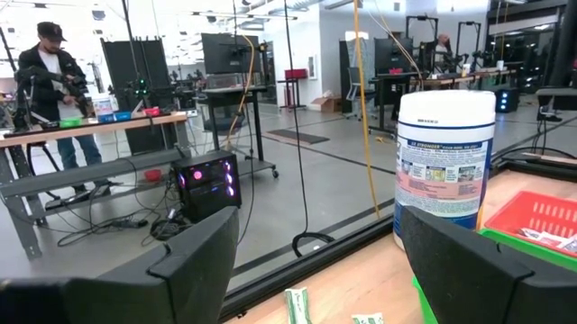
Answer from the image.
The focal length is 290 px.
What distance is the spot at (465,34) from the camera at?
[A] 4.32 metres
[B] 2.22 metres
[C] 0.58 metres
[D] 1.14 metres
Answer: A
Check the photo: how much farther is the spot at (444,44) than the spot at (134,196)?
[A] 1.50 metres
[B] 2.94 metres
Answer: A
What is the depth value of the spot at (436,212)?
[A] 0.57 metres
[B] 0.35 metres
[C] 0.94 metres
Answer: B
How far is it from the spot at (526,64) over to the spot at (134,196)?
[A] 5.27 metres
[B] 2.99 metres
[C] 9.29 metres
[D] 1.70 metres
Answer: A
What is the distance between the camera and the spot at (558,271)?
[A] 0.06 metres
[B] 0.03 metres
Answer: A
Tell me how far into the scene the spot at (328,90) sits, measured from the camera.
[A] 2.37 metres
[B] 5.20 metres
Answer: B
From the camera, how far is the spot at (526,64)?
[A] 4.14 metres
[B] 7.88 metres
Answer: A
